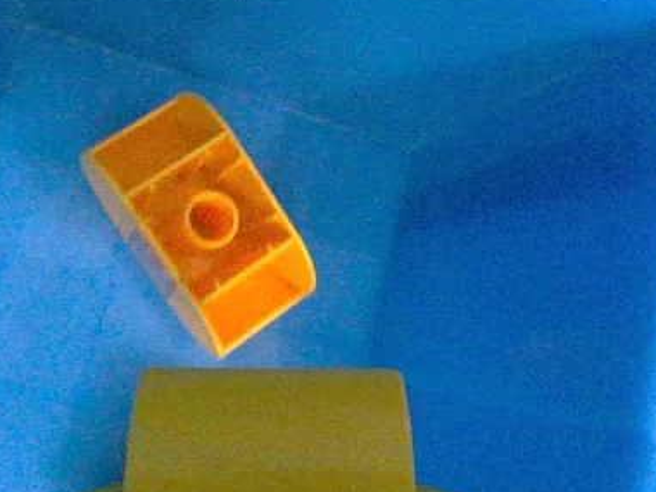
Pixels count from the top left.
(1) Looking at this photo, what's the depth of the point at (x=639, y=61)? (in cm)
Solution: It's about 13.7 centimetres away.
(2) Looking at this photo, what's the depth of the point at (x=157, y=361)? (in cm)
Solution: It's about 19.2 centimetres away.
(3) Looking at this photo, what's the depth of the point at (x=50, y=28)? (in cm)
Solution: It's about 18.3 centimetres away.
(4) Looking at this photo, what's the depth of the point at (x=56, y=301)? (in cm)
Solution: It's about 18.4 centimetres away.
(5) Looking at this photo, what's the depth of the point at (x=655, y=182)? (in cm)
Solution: It's about 12.7 centimetres away.
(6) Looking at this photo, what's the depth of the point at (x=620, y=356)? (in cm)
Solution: It's about 12.3 centimetres away.
